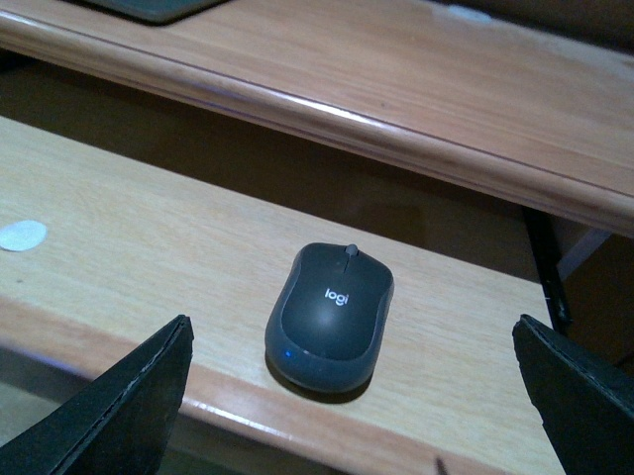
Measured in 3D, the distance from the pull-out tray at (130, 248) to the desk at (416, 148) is 7.2 inches.
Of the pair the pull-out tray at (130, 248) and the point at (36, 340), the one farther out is the pull-out tray at (130, 248).
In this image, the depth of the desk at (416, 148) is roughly 9.5 inches.
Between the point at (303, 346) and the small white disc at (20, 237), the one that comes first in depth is the point at (303, 346).
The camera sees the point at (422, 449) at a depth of 6.2 inches.
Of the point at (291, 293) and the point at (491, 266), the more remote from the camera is the point at (491, 266).
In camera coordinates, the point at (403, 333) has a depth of 8.8 inches.
